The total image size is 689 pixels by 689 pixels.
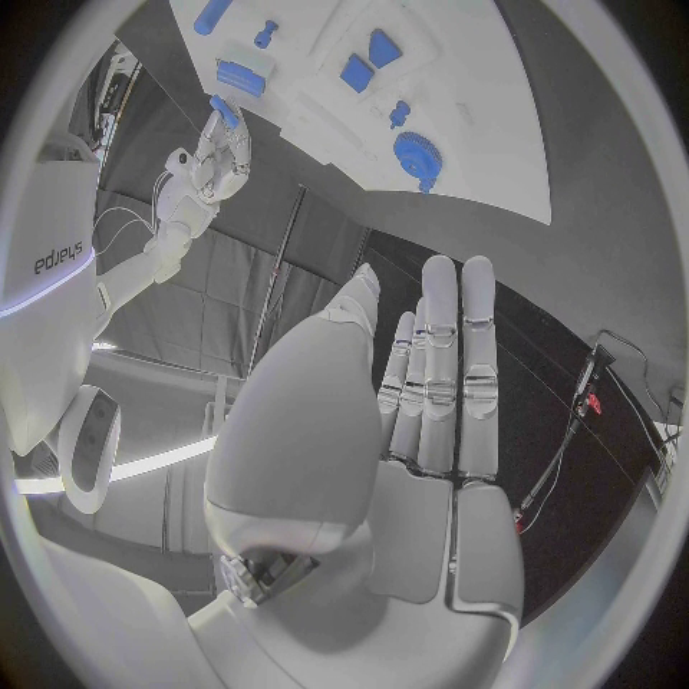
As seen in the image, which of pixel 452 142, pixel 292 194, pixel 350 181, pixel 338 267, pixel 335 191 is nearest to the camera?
pixel 452 142

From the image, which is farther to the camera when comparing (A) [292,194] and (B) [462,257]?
(A) [292,194]

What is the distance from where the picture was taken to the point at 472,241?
31.6cm

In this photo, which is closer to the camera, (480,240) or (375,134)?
(375,134)

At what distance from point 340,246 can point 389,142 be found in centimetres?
91.3

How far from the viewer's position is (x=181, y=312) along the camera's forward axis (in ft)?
3.00

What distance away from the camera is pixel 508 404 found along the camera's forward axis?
1.891 feet

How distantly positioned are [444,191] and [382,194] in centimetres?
19.8

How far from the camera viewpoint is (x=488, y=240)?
0.865ft

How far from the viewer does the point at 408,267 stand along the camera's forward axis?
34.93 inches

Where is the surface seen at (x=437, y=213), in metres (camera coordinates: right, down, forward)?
(0.168, -0.200, 0.315)

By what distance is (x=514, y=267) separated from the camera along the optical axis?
0.876 ft

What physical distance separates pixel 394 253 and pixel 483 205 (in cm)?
80.2

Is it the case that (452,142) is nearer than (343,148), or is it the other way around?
(452,142)

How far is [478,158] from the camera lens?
5.16 inches

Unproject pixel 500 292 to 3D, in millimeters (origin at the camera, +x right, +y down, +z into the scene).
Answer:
(603, -169, 623)

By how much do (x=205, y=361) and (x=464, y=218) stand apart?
148.8cm

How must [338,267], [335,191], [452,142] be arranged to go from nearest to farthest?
[452,142]
[335,191]
[338,267]

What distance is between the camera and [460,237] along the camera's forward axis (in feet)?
1.12

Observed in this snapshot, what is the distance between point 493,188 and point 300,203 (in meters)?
0.85

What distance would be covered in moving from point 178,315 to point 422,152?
1.33 meters

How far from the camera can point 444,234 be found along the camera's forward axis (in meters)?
0.39

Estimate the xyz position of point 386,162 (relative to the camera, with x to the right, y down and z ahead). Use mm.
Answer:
(61, -230, 253)
